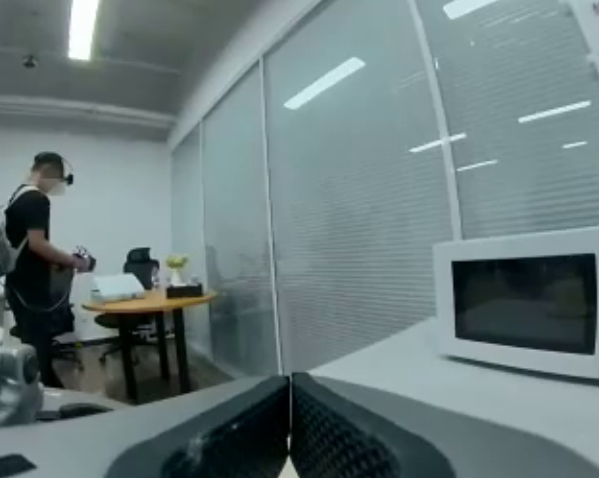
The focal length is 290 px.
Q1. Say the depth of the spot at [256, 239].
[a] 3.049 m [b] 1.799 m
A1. b

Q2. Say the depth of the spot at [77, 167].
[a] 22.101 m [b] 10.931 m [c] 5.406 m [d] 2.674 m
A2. d

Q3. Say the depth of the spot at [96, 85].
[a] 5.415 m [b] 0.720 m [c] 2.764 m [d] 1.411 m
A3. c

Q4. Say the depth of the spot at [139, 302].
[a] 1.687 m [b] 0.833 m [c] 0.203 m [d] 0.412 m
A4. a

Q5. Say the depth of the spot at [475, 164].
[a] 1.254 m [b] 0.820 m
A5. b

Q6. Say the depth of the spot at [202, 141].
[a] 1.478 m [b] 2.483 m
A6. b

